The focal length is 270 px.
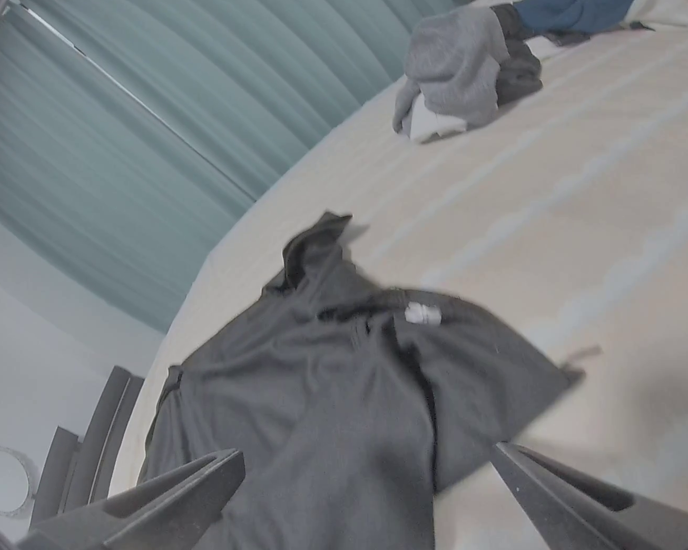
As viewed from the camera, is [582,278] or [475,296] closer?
[582,278]

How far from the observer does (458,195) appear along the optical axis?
0.218 meters

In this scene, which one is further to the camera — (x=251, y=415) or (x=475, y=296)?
(x=251, y=415)

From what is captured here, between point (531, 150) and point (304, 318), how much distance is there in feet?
0.811

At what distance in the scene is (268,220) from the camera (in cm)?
72.0

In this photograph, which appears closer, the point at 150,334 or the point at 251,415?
the point at 251,415

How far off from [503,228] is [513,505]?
0.156 m

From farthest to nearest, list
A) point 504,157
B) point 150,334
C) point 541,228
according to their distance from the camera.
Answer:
point 150,334, point 504,157, point 541,228

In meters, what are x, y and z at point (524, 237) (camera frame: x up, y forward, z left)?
(0.026, 0.147, -0.109)

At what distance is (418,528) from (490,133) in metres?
0.328

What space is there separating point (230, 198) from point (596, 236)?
1714mm

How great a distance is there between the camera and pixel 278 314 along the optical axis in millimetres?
294

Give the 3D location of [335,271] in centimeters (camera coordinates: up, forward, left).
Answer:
(0.3, 21.9, 0.7)

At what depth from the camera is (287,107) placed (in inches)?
50.99

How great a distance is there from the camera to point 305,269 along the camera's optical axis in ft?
0.967

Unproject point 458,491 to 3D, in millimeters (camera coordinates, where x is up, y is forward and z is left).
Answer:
(-90, 87, -48)

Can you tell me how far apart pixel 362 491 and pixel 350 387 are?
65 mm

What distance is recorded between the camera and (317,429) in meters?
0.160

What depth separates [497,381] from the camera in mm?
107

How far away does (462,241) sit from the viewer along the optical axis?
18.1 cm

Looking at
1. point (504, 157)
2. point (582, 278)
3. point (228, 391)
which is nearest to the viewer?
point (582, 278)

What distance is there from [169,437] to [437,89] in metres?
0.579

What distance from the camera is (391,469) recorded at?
0.111 meters
